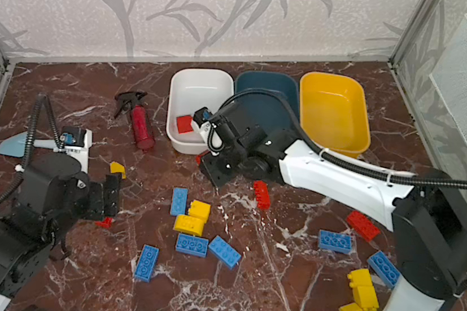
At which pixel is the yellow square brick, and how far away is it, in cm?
(197, 207), 91.1 cm
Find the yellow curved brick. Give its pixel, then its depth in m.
(190, 224), 0.892 m
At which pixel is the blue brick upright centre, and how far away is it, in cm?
(179, 199), 95.0 cm
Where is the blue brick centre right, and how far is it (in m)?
(227, 254), 0.860 m
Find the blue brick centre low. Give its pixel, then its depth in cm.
(191, 244), 86.3 cm
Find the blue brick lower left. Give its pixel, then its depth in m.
(146, 264), 0.838 m
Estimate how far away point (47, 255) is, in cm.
51.8
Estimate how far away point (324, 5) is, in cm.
113.9
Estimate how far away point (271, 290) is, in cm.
82.5
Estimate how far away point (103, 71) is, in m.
1.210
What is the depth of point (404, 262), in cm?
49.5
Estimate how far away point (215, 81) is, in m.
1.103
